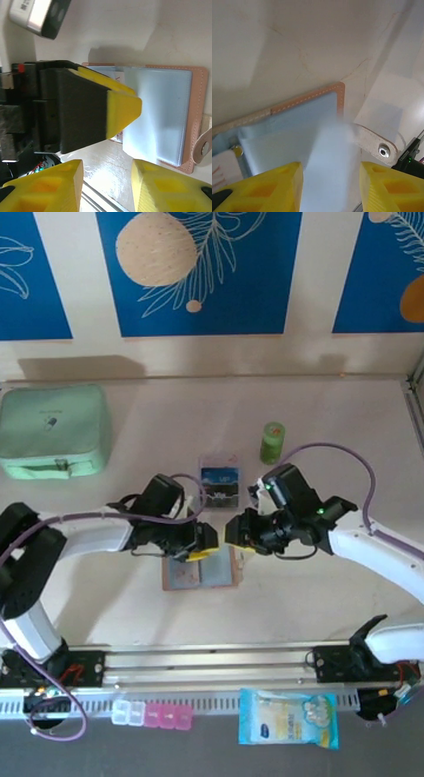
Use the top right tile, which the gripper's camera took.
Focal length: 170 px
Say how far the tool tip is from the pale card @ 212,173. [millimetres] Return JSON. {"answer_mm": 55}
